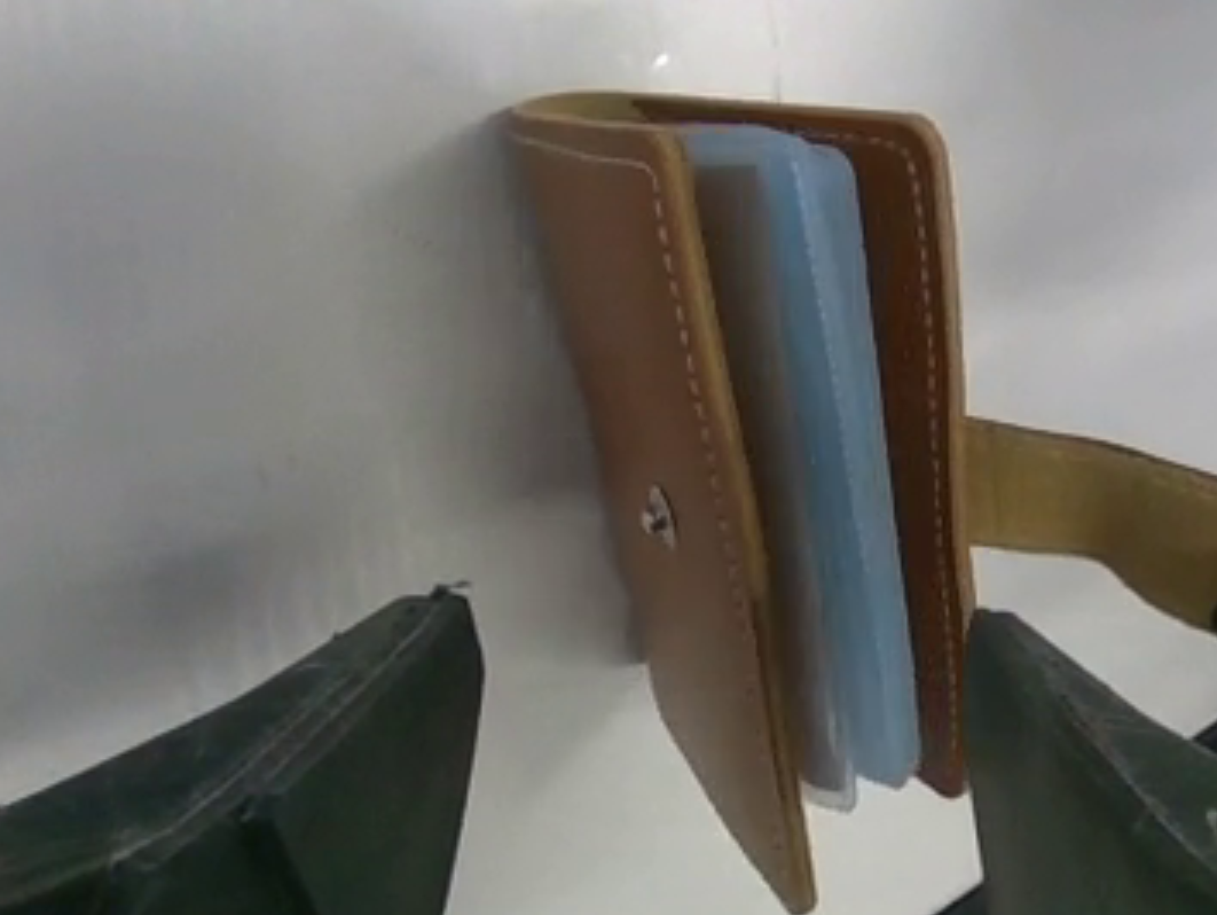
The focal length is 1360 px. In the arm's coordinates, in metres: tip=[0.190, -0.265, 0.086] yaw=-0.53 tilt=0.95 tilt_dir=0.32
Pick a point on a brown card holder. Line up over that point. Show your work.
Brown card holder: pixel (1191, 534)
Going straight down, the gripper lands at: (377, 486)
Gap right in the picture ~ 0.053 m
Gap up in the picture ~ 0.004 m
Picture right, in the arm's axes = (cos(yaw), sin(yaw)) = (cos(-0.53), sin(-0.53)) = (0.863, -0.506)
Picture up, in the arm's axes = (-sin(yaw), cos(yaw)) = (0.506, 0.863)
Move = gap right * picture right + gap up * picture up = 0.053 * (0.863, -0.506) + 0.004 * (0.506, 0.863) = (0.048, -0.023) m
Target = tip + move = (0.190, -0.265) + (0.048, -0.023) = (0.238, -0.288) m
Length of the move = sqrt(0.048**2 + (-0.023)**2) = 0.053 m
Lined up before moving (within 0.02 m)? 0.053 >= 0.02, so no
